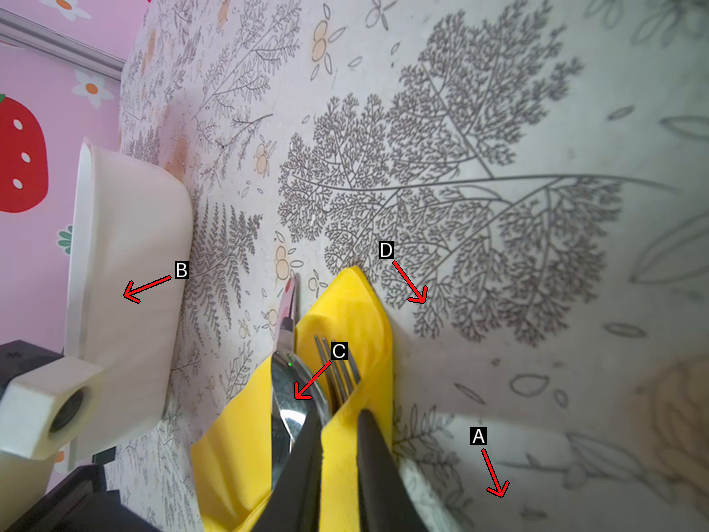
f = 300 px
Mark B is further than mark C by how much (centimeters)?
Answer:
About 8.8 cm.
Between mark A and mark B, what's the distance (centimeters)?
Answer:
Close to 23.6 cm.
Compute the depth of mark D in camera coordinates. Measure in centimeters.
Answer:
The camera is 9.4 cm from mark D.
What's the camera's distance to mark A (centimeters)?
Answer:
It's 7.8 cm away.
